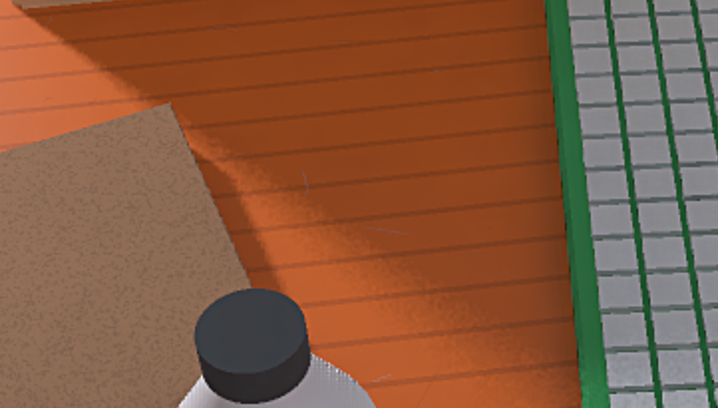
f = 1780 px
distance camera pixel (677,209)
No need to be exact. 70 centimetres
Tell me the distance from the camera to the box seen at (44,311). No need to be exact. 68 centimetres
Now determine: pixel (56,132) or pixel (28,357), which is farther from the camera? pixel (56,132)
